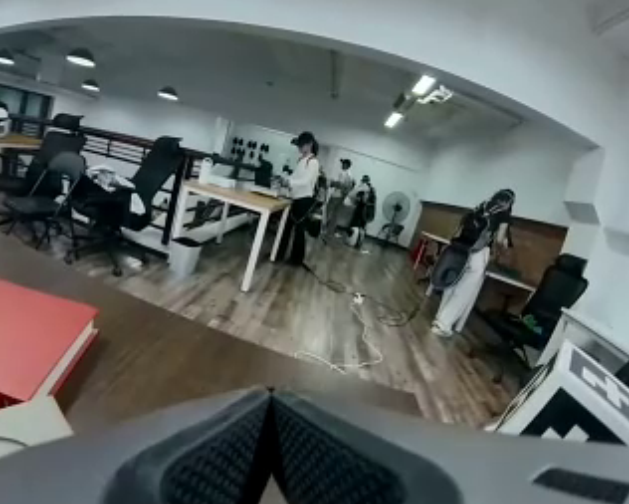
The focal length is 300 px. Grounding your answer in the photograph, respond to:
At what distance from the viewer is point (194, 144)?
163.25 inches

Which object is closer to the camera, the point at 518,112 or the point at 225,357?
the point at 225,357

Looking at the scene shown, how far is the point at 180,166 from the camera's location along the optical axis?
2256 millimetres

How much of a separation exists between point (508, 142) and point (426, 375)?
146.58 inches

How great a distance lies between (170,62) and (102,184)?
3.254m

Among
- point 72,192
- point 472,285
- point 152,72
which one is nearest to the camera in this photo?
point 72,192

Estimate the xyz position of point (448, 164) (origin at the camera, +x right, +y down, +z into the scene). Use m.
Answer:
(2.343, -1.485, 4.970)

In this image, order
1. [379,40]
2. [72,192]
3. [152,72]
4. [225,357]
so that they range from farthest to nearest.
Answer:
[152,72] > [379,40] > [72,192] > [225,357]

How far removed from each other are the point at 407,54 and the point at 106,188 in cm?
239.0

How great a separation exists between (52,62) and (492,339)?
25.153ft

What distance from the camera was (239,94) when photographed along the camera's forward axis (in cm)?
412.5

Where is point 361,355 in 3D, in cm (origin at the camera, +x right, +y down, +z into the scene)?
(32.7, 70.0, 199.7)

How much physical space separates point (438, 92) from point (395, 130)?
101.9 cm

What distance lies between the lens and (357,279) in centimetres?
369.5

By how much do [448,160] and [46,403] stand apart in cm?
568.2

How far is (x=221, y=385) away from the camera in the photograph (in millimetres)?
319

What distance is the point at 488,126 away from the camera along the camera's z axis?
4.472 meters

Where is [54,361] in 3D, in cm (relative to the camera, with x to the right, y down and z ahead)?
(-23.0, 10.3, 20.0)

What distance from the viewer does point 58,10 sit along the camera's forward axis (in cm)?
184.8

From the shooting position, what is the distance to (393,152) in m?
4.733

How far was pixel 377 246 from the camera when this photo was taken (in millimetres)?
5188

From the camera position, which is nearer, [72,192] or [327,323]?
[72,192]
